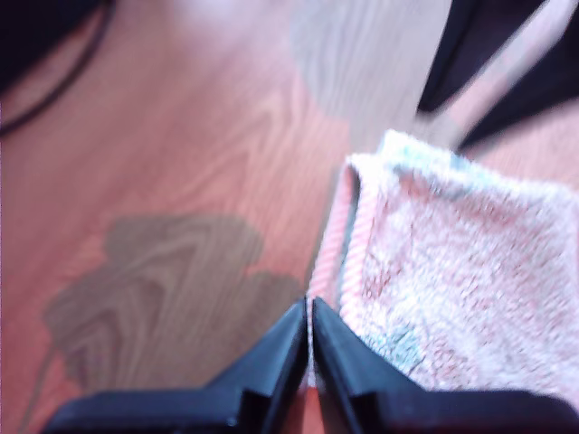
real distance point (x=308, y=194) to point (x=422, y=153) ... 7.7 centimetres
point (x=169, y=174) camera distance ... 27.0 centimetres
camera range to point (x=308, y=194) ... 26.9 centimetres
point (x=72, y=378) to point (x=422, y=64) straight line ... 31.0 centimetres
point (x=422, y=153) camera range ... 25.5 centimetres
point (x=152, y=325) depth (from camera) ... 23.9 centimetres
